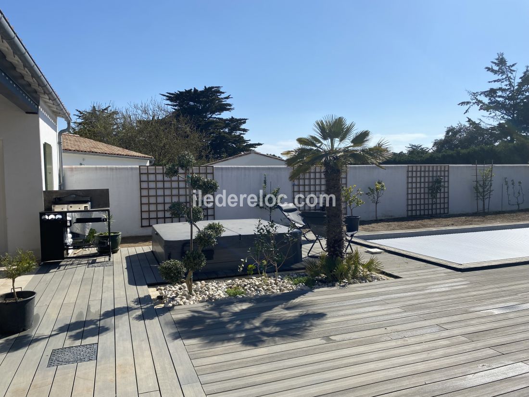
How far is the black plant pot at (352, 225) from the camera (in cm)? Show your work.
Edge pixels: (352, 215), (352, 232)
Real size ≈ 30.8 cm
Size in pixels = 232 - 215 = 17 px
Focal length ≈ 390 px
Depth = focal length · real size / size in pixels = 390 · 30.8 / 17 = 706.6 cm
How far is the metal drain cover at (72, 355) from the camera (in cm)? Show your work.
Edge pixels: (48, 359), (97, 351)
Real size ≈ 37.7 cm
Size in pixels = √((97 - 48)² + (359 - 351)²) = 50 px
Depth = focal length · real size / size in pixels = 390 · 37.7 / 50 = 294.1 cm
